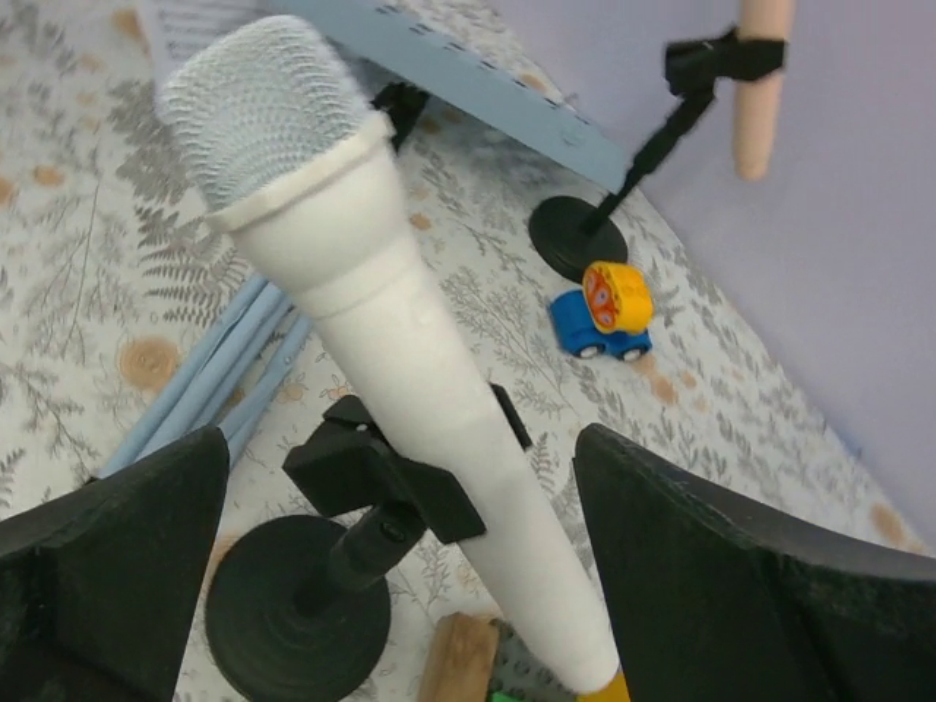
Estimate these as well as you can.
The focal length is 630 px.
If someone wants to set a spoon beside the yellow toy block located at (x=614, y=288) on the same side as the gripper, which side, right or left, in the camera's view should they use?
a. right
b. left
b
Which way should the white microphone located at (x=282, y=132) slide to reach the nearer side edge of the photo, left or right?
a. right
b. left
b
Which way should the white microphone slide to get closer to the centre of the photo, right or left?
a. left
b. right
b
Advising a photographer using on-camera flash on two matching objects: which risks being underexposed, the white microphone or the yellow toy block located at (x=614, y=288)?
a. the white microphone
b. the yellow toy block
b
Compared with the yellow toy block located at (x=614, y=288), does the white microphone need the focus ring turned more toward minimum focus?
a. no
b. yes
b
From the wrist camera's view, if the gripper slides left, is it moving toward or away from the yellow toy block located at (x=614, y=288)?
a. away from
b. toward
a
